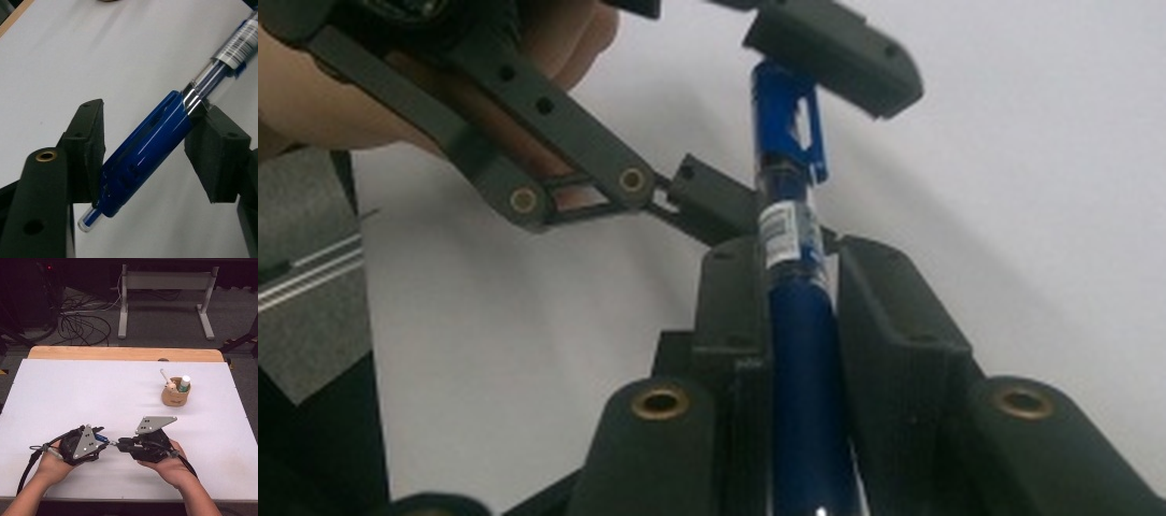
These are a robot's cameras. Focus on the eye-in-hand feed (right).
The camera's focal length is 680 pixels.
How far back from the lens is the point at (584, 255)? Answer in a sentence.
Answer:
The distance from the camera to the point at (584, 255) is 9.2 in.
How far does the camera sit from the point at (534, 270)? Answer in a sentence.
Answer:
The range from the camera to the point at (534, 270) is 9.1 in.
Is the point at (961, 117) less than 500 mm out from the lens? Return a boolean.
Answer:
true
